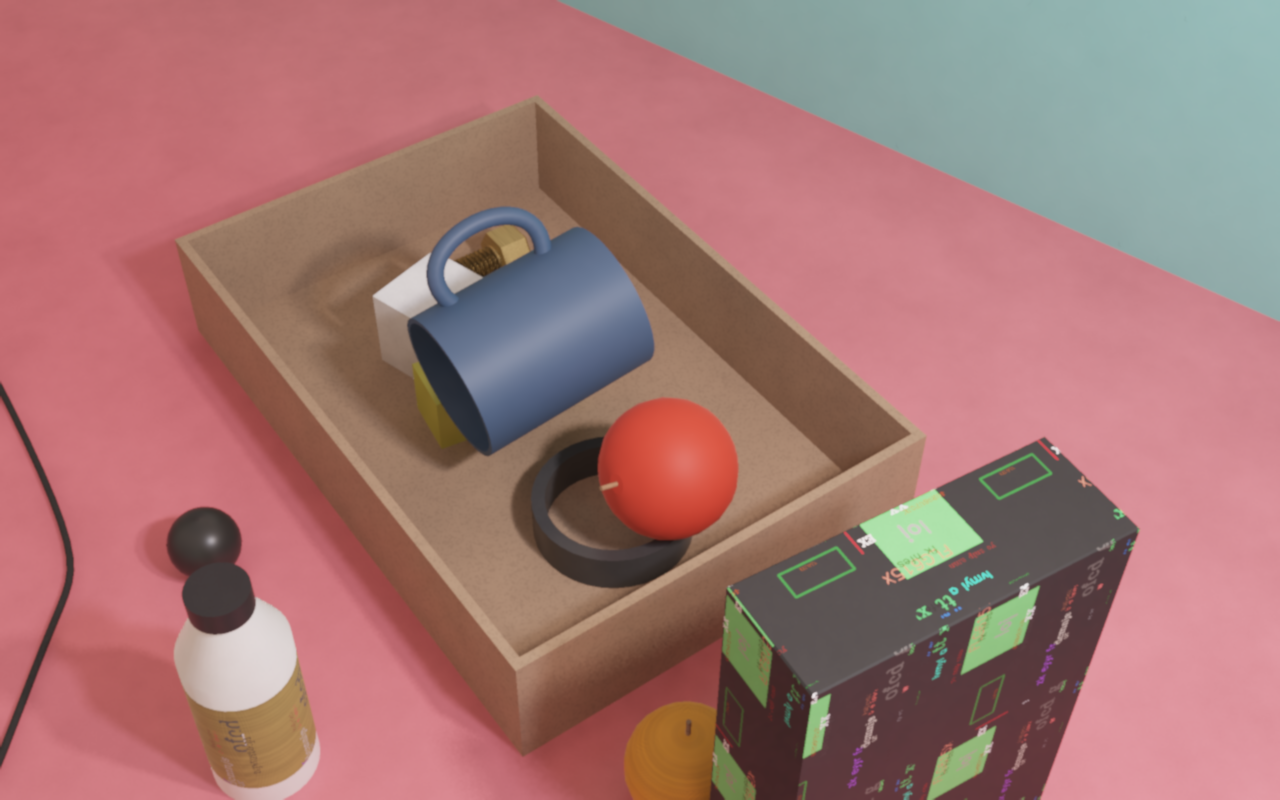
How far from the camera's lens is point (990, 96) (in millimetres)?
1065

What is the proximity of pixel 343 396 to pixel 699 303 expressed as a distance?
0.225 meters

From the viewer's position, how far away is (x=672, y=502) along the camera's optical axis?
81.0 centimetres

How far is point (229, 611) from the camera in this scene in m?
0.687

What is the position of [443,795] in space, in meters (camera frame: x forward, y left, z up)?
(0.780, 0.096, -0.194)

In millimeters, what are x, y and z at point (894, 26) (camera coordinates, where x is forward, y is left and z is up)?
(1082, -173, 255)

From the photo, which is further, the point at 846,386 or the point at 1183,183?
the point at 1183,183

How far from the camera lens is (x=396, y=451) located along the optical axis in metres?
0.934

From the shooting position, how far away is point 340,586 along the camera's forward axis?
0.868m

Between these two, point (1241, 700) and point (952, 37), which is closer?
point (1241, 700)

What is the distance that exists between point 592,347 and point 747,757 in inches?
10.93

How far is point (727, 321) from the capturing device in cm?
96.5

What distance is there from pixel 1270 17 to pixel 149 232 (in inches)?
28.35

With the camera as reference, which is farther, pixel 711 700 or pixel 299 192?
pixel 299 192

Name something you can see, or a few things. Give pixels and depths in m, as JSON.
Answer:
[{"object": "bottle", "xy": [245, 687], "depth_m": 0.708}, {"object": "ball", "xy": [203, 539], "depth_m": 0.844}]

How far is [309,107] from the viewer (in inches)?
46.30

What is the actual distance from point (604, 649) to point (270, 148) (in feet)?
1.750

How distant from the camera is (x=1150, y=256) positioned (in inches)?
41.66
